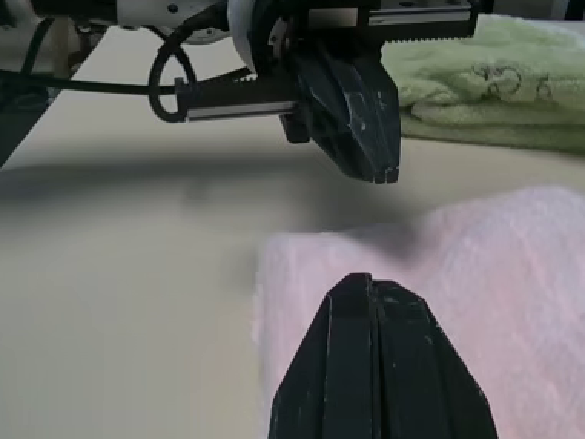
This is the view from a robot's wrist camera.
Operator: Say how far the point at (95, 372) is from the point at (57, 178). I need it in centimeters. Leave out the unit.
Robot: 14.1
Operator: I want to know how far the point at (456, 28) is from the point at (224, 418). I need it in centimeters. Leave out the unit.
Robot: 19.0
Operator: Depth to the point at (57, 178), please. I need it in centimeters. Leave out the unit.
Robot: 31.8
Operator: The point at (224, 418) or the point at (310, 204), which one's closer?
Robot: point at (224, 418)
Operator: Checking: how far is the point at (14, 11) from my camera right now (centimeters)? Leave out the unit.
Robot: 30.5
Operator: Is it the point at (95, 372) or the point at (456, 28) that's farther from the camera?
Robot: point at (456, 28)
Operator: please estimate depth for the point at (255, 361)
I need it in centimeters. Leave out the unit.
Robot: 21.8
